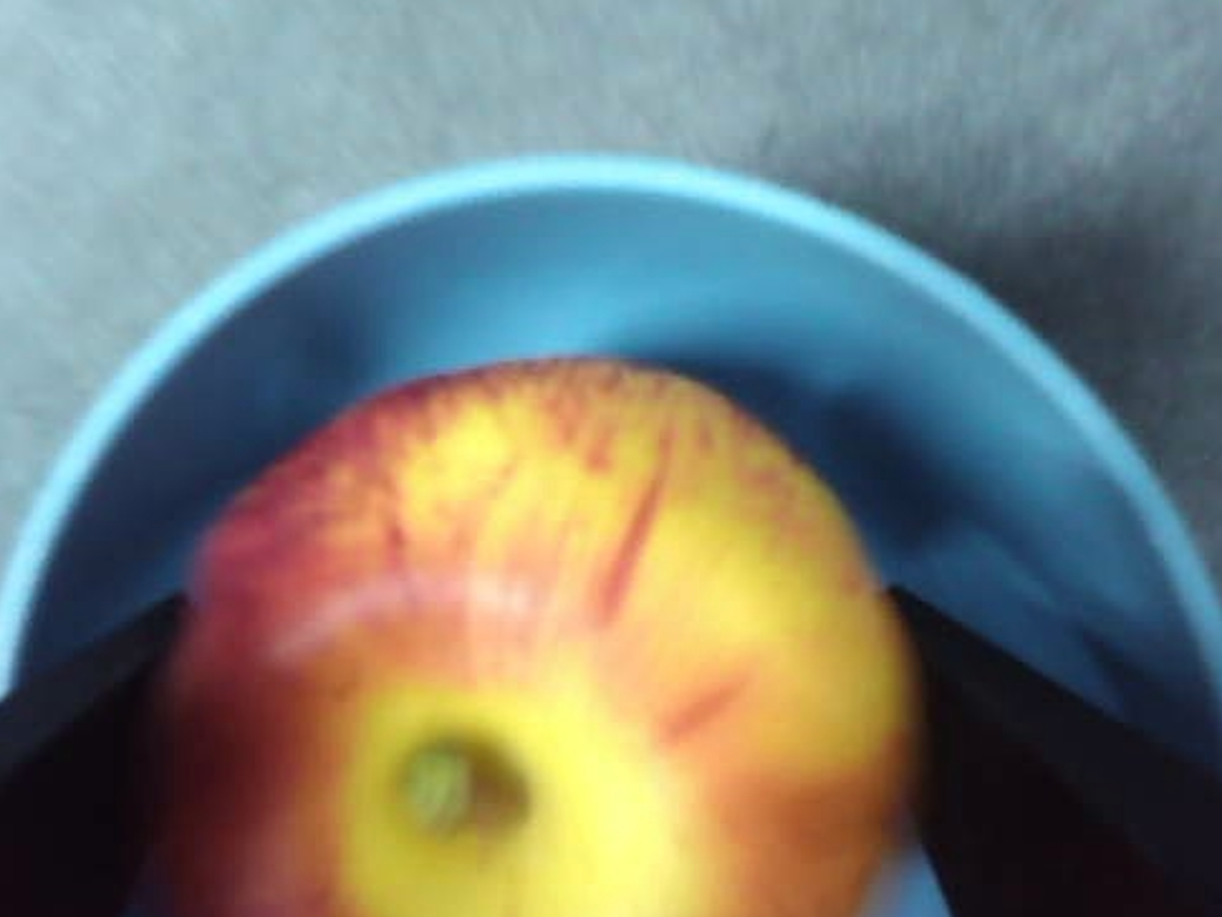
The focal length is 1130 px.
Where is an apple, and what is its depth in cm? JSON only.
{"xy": [536, 680], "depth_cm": 8.5}
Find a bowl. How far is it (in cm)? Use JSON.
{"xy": [985, 473], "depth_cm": 11.6}
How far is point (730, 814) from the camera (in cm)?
8.3
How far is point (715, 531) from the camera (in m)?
0.09
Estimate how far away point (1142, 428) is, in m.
0.15
